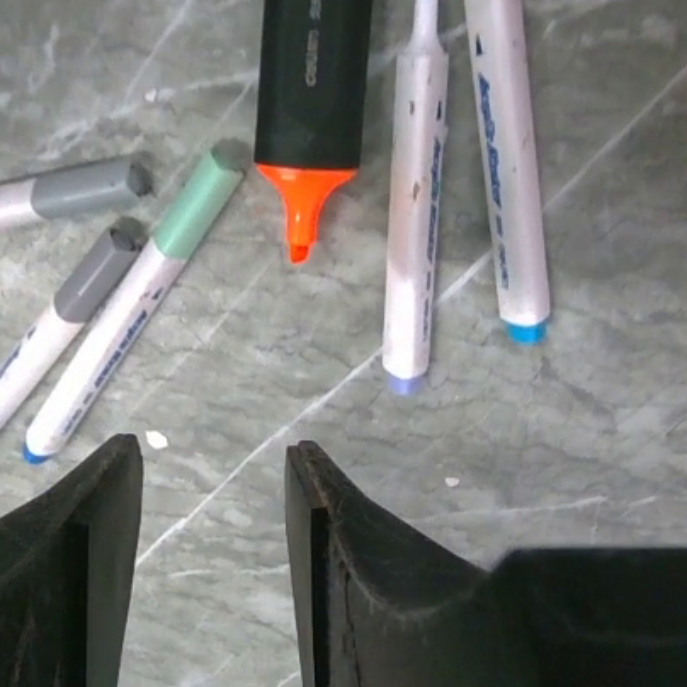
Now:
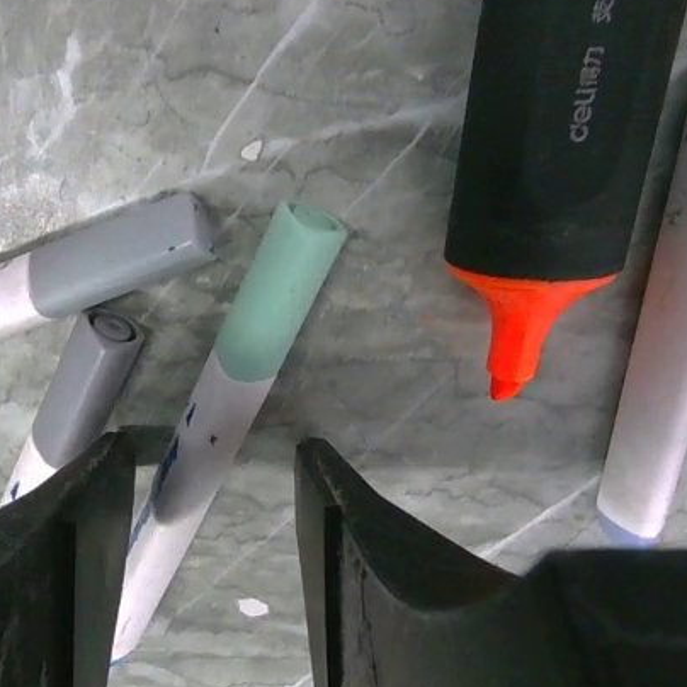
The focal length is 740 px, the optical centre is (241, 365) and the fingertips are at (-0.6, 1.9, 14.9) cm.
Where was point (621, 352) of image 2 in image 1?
[384, 245]
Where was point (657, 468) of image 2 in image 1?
[407, 323]
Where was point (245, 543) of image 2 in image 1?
[150, 381]
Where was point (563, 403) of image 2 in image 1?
[353, 282]
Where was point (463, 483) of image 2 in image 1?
[293, 342]
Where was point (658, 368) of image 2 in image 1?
[399, 250]
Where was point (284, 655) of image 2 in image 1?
[180, 487]
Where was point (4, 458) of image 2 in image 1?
out of view
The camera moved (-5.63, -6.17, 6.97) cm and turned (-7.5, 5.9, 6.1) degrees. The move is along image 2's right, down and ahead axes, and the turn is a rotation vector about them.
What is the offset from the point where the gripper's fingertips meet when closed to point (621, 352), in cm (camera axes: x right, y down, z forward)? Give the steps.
Match in image 1: (384, 245)
Lens distortion: small
Without the rotation = (384, 245) rotated by (7.5, -5.9, -6.1) degrees = (291, 134)
Parallax in x = 291 − 621 = -330 px
Pixels from centre = 291 − 241 = 50 px
Depth = (focal length × move right − pixels from centre × move ahead) / parallax = (740 × (-5.63) − 50 × 6.97) / (-330) = (-4166.2 − 348.5) / (-330) = -4514.7 / (-330) = 13.7 cm
Right of the camera = (x − centre x) × depth / focal length = (621 − 241) × 13.7 / 740 = 7.0 cm
Down from the camera = (y − centre y) × depth / focal length = (352 − 365) × 13.7 / 740 = -0.2 cm
Offset = (right, down, depth) − fingertips = (7.0, -0.2, 13.7) − (-0.6, 1.9, 14.9) = (7.6, -2.1, -1.2) cm
If I closed now, would that point be between the fingertips? no
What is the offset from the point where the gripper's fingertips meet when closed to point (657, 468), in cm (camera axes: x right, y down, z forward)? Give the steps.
Match in image 1: (407, 323)
Lens distortion: small
Without the rotation = (407, 323) rotated by (7.5, -5.9, -6.1) degrees = (320, 213)
Parallax in x = 320 − 657 = -337 px
Pixels from centre = 320 − 241 = 79 px
Depth = (focal length × move right − pixels from centre × move ahead) / parallax = (740 × (-5.63) − 79 × 6.97) / (-337) = (-4166.2 − 550.63) / (-337) = -4716.83 / (-337) = 14.0 cm
Right of the camera = (x − centre x) × depth / focal length = (657 − 241) × 14.0 / 740 = 7.9 cm
Down from the camera = (y − centre y) × depth / focal length = (468 − 365) × 14.0 / 740 = 1.9 cm
Offset = (right, down, depth) − fingertips = (7.9, 1.9, 14.0) − (-0.6, 1.9, 14.9) = (8.5, 0.0, -0.9) cm
If I closed now, would that point be between the fingertips? no
